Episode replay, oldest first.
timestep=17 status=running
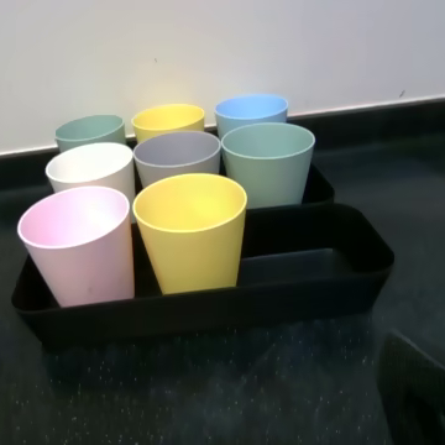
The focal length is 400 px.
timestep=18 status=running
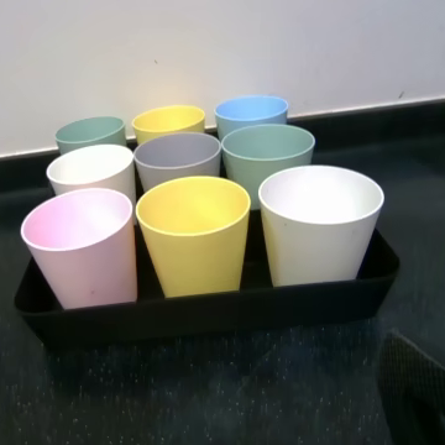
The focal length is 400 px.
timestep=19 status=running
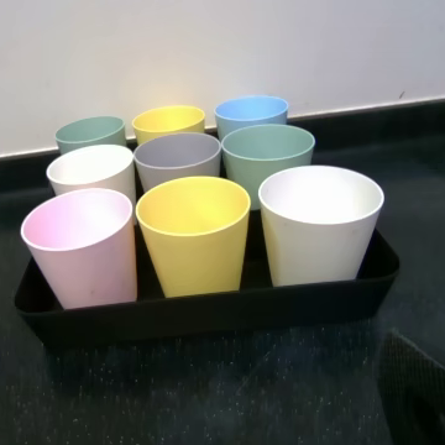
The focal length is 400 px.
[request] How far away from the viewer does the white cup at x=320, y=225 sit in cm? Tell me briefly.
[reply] The white cup at x=320, y=225 sits about 23.3 centimetres away.
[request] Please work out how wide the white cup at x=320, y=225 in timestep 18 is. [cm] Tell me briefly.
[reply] About 6.7 centimetres across.
